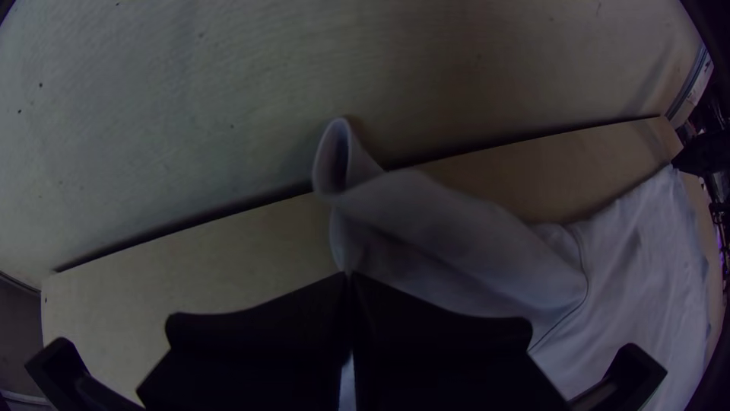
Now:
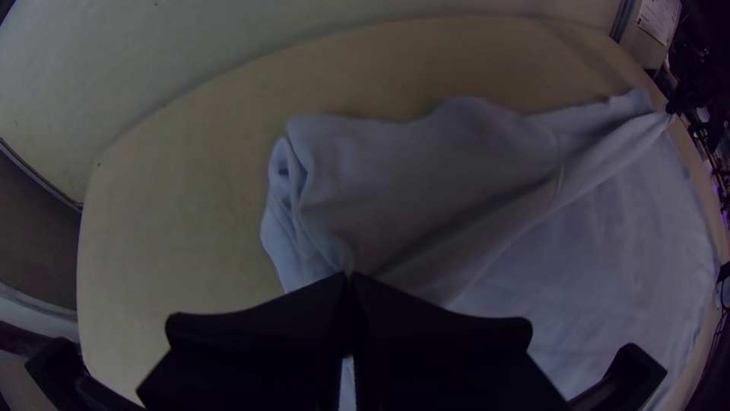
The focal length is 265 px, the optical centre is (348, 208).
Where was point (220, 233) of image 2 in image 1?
out of view
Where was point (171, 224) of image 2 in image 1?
out of view
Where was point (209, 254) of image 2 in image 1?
out of view
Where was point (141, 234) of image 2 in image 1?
out of view
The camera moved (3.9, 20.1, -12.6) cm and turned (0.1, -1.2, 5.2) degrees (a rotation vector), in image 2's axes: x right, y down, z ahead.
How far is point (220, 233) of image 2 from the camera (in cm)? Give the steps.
In image 1: out of view, so can't triangulate
Estimated depth ≈ 18.4 cm
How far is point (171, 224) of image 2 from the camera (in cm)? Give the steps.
In image 1: out of view, so can't triangulate
Estimated depth ≈ 19.4 cm
